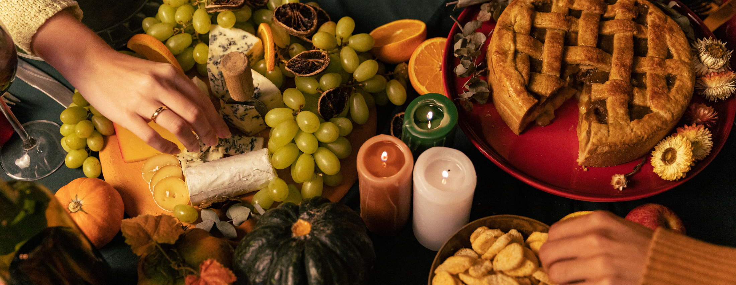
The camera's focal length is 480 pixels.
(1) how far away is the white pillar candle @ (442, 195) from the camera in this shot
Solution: 42.7 cm
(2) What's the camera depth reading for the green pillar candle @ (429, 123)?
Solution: 48.6 cm
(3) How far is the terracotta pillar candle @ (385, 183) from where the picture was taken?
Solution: 44.0 cm
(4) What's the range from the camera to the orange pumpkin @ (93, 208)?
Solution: 50.9 cm
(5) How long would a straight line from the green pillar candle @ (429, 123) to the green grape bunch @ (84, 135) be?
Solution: 40.6 cm
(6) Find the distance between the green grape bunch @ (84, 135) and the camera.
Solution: 56.9 cm
